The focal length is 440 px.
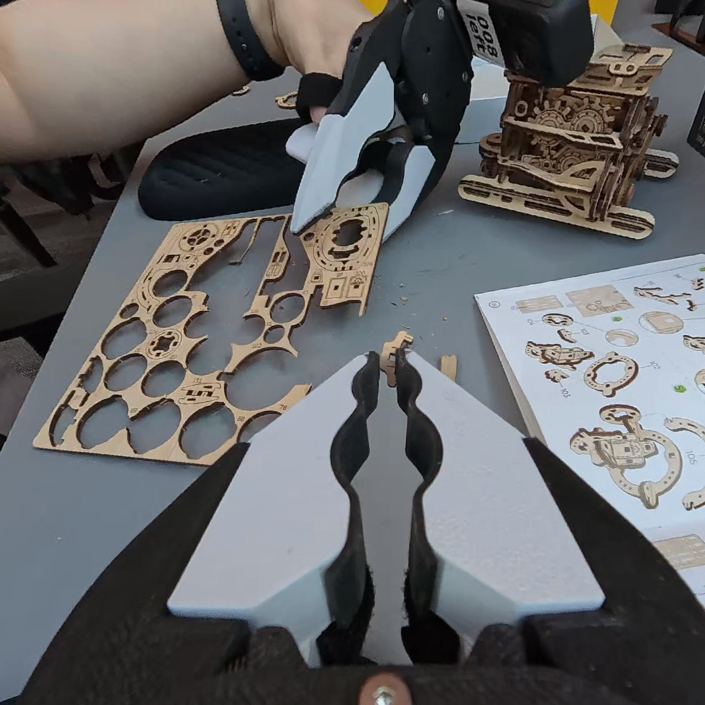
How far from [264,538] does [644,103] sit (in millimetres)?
312

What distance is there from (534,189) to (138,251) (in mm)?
296

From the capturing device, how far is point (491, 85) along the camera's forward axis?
0.488m

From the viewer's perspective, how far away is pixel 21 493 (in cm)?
23.0

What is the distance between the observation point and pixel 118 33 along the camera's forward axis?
1.159 ft

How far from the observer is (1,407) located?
1.074 ft

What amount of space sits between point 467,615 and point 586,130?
295 millimetres

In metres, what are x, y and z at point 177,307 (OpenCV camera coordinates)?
(-0.114, -0.027, 0.311)

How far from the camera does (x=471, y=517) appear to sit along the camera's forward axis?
74 millimetres

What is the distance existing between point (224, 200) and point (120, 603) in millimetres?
358

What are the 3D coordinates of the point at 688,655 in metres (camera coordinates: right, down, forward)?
(0.044, 0.040, 0.050)

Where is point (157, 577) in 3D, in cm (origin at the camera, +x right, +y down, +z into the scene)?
(-3.0, 3.5, 6.8)

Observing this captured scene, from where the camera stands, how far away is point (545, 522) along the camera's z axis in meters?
0.071

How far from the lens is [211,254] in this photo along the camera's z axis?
12.80 inches

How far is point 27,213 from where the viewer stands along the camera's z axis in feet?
7.117

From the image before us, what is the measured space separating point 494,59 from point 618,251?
13.7cm

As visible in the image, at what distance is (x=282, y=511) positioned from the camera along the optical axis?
0.078 m
